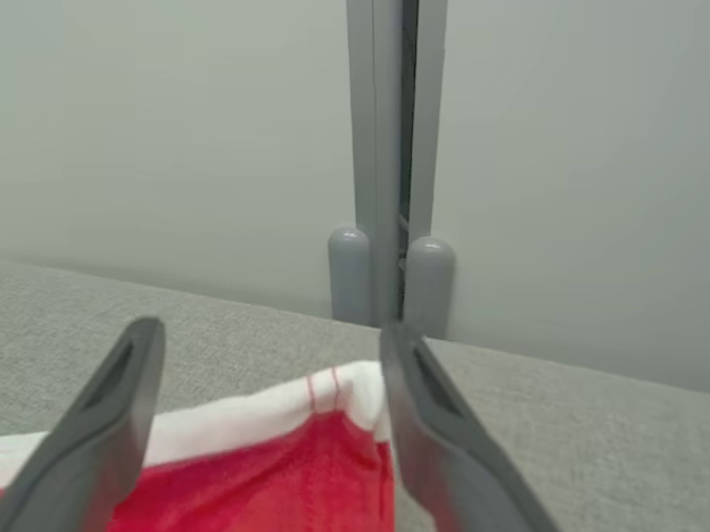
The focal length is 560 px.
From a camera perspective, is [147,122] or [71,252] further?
[71,252]

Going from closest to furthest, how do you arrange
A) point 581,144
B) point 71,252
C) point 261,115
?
point 581,144, point 261,115, point 71,252

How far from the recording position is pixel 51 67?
0.472 m

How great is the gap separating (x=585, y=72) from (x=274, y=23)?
0.670 ft

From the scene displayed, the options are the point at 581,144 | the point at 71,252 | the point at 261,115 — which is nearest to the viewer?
the point at 581,144

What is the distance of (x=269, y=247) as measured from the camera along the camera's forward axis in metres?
0.513

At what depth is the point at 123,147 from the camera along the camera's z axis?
49.8 centimetres

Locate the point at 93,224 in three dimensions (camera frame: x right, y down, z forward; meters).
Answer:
(-0.276, -0.045, 0.566)

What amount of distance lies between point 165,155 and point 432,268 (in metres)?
0.254

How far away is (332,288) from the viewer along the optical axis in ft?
1.666

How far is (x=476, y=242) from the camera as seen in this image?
454 mm

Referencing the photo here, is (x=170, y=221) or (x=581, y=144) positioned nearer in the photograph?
(x=581, y=144)

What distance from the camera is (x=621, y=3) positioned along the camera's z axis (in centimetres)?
34.1

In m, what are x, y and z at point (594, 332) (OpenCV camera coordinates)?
(0.186, 0.053, 0.465)

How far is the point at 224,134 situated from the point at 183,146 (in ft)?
0.146

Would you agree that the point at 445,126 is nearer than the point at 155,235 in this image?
Yes

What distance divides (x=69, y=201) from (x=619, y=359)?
53.3 cm

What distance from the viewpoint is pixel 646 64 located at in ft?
1.160

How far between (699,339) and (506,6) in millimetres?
276

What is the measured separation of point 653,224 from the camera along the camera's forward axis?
0.404m

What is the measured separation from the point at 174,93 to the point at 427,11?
8.18 inches

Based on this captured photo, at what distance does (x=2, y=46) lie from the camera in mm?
475

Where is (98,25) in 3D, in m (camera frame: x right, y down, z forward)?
(-0.206, -0.194, 0.437)
